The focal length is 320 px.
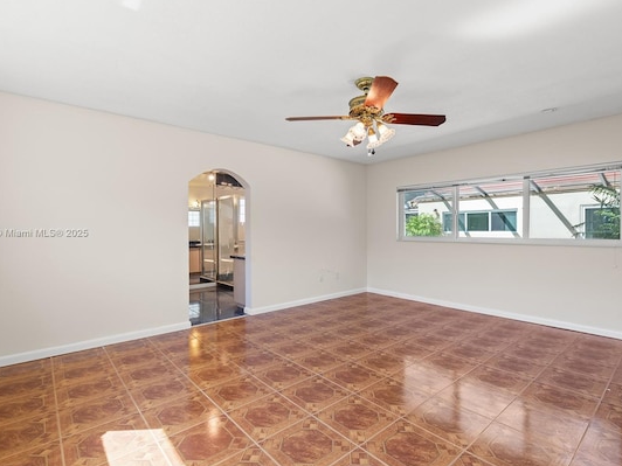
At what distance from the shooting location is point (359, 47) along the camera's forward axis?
2.28m

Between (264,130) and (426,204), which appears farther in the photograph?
(426,204)

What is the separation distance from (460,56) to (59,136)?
3.81 m

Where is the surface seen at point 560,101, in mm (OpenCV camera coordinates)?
(2556, -1353, 3254)

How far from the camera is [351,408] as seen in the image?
2.27 metres

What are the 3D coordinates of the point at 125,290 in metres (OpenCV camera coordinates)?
(-2.12, 0.66, 3.65)

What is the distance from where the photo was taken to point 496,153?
15.3ft

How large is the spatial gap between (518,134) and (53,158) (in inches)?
223

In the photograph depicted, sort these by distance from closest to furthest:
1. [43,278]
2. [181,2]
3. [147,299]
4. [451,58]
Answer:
[181,2], [451,58], [43,278], [147,299]

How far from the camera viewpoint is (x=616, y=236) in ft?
12.3

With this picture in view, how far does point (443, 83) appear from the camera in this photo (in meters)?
2.86

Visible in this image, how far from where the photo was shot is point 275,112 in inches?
141

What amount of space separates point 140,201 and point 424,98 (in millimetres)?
3339

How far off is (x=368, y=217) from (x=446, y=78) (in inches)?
152

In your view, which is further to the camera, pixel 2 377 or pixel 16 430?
pixel 2 377

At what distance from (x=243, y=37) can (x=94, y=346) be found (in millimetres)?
3403

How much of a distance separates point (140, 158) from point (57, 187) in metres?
0.87

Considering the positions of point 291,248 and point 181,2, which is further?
point 291,248

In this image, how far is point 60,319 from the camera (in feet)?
10.7

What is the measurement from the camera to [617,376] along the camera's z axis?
2.75 m

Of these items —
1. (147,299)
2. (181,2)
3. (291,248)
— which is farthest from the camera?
(291,248)

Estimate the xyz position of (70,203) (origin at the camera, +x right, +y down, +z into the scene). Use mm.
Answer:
(-2499, -304, 3325)

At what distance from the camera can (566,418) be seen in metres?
2.15
